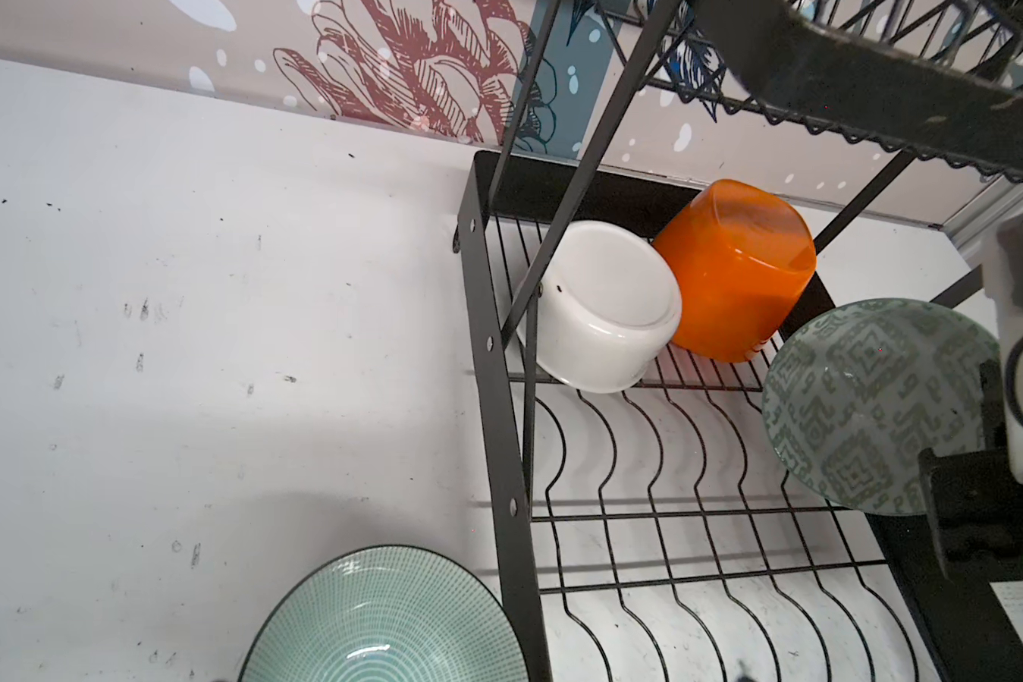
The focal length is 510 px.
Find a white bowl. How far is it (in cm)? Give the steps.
Location: (610, 305)
Edges: (570, 384), (640, 238)
Span in the image = sqrt((640 - 570)^2 + (384 - 238)^2) = 162 px
Real span ≈ 10.9 cm
Distance = focal length * real span / span in the image = 510 * 10.9 / 162 = 34.3 cm
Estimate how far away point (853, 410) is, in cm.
31.3
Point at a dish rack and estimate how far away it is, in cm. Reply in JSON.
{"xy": [681, 574], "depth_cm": 32.2}
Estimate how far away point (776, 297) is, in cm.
35.3
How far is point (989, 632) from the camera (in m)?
0.30
